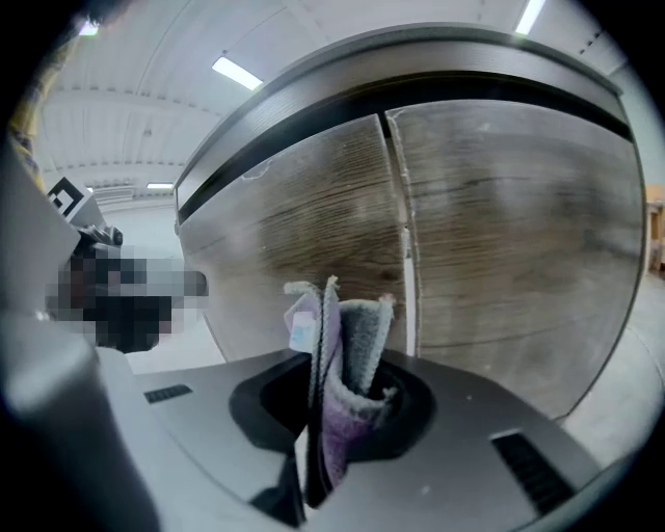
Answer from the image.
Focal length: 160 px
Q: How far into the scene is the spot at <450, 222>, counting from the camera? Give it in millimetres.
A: 92 mm.
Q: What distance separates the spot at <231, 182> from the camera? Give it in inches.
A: 6 in.
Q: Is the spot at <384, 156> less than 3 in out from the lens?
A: No.
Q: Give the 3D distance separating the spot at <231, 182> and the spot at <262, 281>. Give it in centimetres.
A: 13 cm.
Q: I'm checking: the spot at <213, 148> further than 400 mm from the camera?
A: No.
